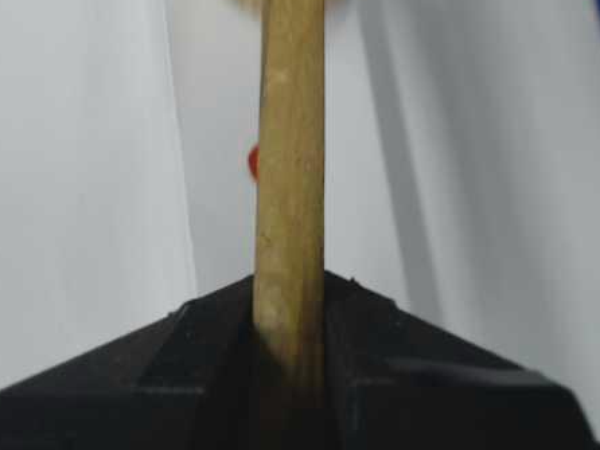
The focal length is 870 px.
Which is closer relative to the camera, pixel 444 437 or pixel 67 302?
pixel 444 437

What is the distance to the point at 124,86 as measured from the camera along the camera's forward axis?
0.28 meters

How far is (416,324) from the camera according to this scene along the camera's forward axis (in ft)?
0.39

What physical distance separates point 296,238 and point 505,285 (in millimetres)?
170

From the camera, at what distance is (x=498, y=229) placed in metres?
0.28

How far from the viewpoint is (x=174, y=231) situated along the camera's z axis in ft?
0.88

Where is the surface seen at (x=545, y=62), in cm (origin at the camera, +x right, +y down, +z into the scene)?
(8.5, -5.6, 30.3)

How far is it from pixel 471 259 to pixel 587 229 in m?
0.04

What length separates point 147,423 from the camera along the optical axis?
84mm

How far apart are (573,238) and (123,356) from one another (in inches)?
8.35

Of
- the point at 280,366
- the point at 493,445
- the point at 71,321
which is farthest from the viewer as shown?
the point at 71,321

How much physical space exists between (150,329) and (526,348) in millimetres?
180

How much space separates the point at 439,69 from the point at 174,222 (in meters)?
0.10

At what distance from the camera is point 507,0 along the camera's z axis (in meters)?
0.31

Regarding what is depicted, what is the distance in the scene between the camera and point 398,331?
115mm

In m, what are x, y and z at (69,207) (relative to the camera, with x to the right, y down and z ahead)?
(-0.071, -0.005, 0.268)

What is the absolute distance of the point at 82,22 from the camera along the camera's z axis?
0.29m

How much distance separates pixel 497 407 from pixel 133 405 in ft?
0.12

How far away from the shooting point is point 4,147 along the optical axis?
272 millimetres

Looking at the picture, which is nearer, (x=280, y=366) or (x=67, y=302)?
(x=280, y=366)

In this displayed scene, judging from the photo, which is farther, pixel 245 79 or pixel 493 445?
pixel 245 79

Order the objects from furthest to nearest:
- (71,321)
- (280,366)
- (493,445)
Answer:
(71,321), (280,366), (493,445)

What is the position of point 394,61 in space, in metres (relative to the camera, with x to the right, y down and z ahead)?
(0.032, -0.055, 0.296)
